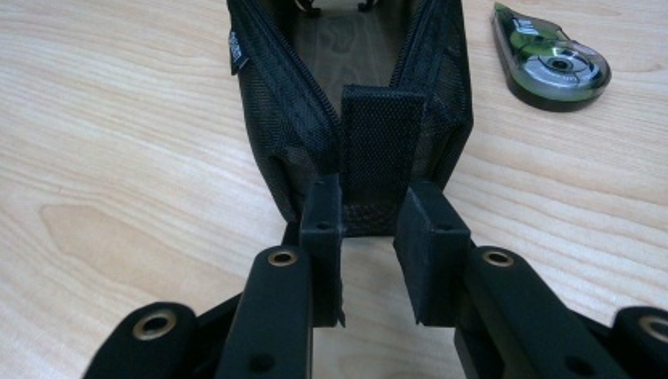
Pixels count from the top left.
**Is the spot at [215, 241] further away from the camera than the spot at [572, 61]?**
No

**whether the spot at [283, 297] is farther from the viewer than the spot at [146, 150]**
No

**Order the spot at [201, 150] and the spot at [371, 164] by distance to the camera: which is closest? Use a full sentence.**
In this photo, of the spot at [201, 150] and the spot at [371, 164], the one closer to the camera is the spot at [371, 164].

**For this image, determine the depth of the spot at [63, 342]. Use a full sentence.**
Looking through the camera, the spot at [63, 342] is about 0.130 metres away.

